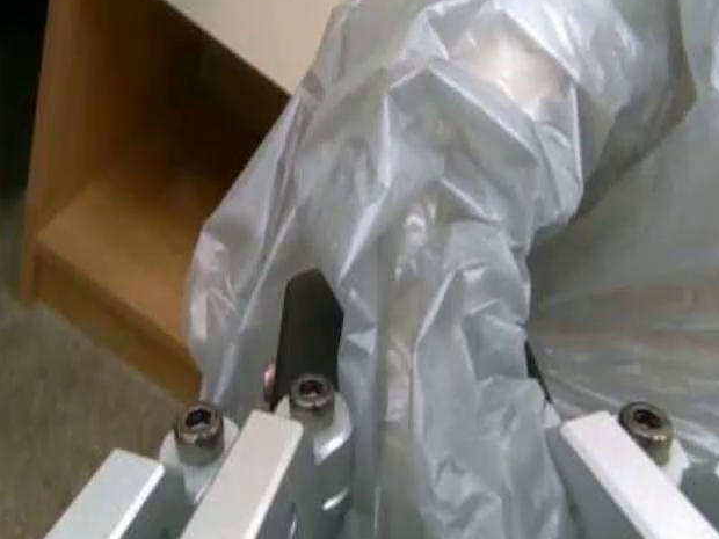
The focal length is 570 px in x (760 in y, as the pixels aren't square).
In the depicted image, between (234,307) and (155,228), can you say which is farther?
(155,228)

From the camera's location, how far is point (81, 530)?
72 mm

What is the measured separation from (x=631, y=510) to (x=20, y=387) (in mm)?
503

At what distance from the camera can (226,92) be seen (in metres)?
0.71

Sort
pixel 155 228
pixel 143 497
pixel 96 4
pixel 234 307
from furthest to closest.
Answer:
pixel 155 228 > pixel 96 4 > pixel 234 307 > pixel 143 497

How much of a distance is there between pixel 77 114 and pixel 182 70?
20.6 centimetres

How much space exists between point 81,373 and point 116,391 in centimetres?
3.2

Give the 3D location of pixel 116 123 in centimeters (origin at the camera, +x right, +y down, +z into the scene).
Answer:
(-23.1, -10.4, 52.3)

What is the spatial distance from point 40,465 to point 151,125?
0.966 feet

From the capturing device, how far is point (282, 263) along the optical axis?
130 mm

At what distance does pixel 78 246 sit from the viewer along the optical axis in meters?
0.48

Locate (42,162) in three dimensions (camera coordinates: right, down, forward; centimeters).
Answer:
(-25.1, -6.3, 43.2)

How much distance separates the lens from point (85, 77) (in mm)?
432

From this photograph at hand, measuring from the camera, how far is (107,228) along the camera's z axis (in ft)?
1.65

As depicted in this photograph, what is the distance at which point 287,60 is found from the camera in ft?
1.13

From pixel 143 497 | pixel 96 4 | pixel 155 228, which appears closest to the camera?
pixel 143 497

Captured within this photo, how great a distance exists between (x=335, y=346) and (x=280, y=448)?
0.03 metres

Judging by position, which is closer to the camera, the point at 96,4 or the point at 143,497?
the point at 143,497

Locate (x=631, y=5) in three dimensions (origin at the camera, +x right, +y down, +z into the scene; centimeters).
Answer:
(5.6, -4.1, 11.8)

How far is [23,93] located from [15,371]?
282 mm

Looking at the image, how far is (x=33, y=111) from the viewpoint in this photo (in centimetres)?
61.2

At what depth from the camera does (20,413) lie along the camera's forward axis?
17.69 inches
